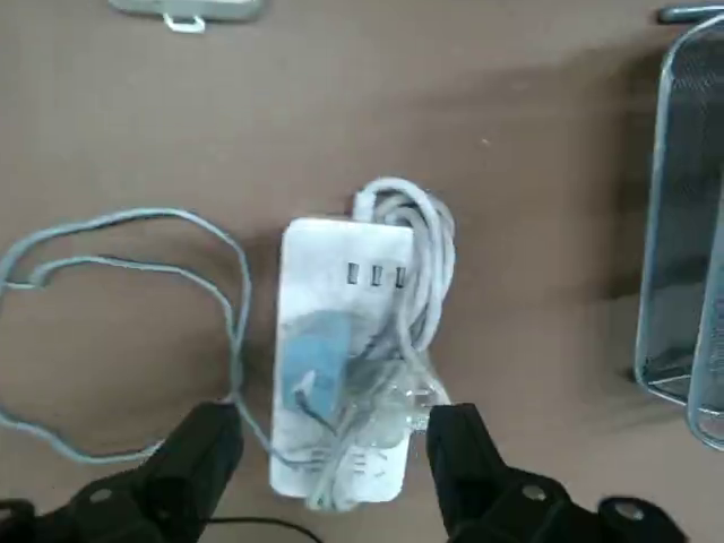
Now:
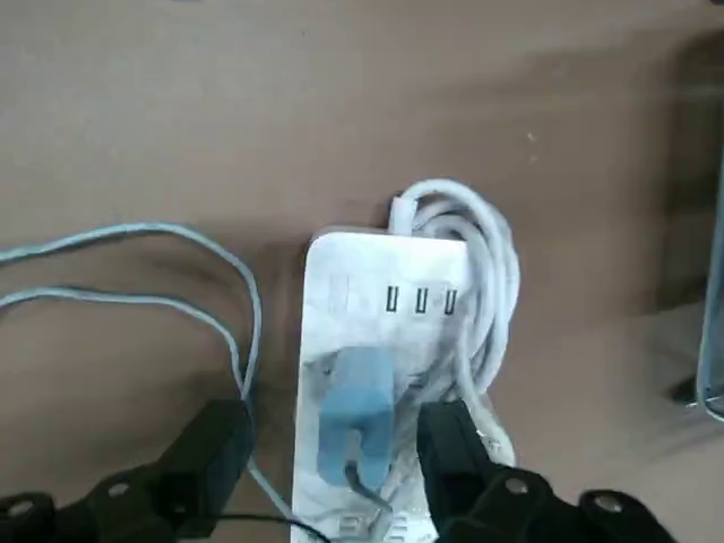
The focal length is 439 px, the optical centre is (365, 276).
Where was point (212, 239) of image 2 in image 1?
[212, 222]
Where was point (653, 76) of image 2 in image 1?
[600, 90]
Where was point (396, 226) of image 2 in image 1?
[357, 215]
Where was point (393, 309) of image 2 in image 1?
[353, 282]
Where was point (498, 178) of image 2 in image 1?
[455, 177]
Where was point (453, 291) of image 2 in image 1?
[403, 268]
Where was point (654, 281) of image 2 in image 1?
[604, 271]
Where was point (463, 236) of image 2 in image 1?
[412, 224]
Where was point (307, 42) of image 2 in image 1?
[290, 65]
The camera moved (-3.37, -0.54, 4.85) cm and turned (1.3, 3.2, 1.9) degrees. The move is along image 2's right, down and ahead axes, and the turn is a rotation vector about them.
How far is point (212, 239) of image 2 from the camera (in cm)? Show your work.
Same point in image 1: (212, 222)
Lens distortion: small
Corrected for the turn = (212, 222) rotated by (-1.3, -3.2, -1.9) degrees = (183, 237)
Shift in x = 183 - 212 = -29 px
Pixels from centre = 183 - 365 = -182 px
Depth = (focal length × move right - pixels from centre × move ahead) / shift = (439 × (-3.37) - (-182) × 4.85) / (-29) = (-1479.43 - (-882.7)) / (-29) = -596.73 / (-29) = 20.6 cm
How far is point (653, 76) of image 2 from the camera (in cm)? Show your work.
Same point in image 1: (600, 90)
Lens distortion: small
Corrected for the turn = (600, 90) rotated by (-1.3, -3.2, -1.9) degrees = (562, 99)
Shift in x = 562 - 653 = -91 px
Pixels from centre = 562 - 365 = 197 px
Depth = (focal length × move right - pixels from centre × move ahead) / shift = (439 × (-3.37) - 197 × 4.85) / (-91) = (-1479.43 - 955.45) / (-91) = -2434.88 / (-91) = 26.8 cm
